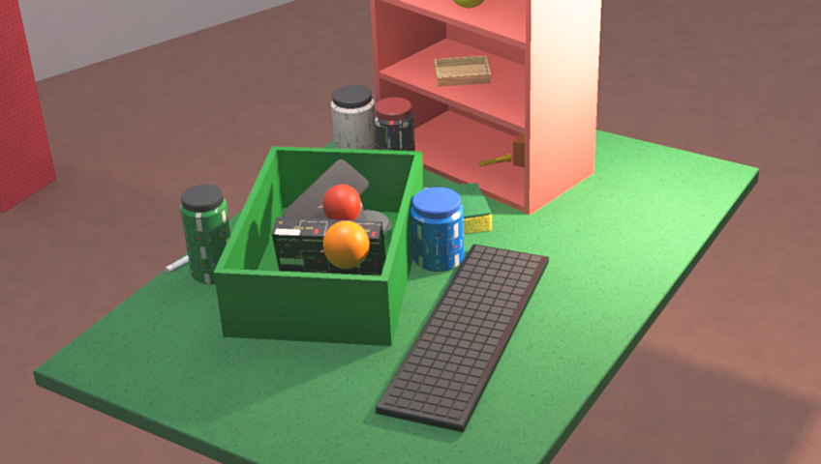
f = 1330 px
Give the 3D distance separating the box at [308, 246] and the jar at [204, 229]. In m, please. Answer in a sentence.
The direct distance between the box at [308, 246] and the jar at [204, 229] works out to 0.16 m.
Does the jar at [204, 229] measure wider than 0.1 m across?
no
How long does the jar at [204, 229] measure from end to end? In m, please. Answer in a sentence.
The real-world length of the jar at [204, 229] comes to approximately 0.16 m.
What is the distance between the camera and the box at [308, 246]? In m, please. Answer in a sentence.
From the viewpoint of this photo, the box at [308, 246] is 2.10 m away.
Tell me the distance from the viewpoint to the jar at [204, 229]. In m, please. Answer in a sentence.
The estimated depth of the jar at [204, 229] from the camera is 2.08 m.
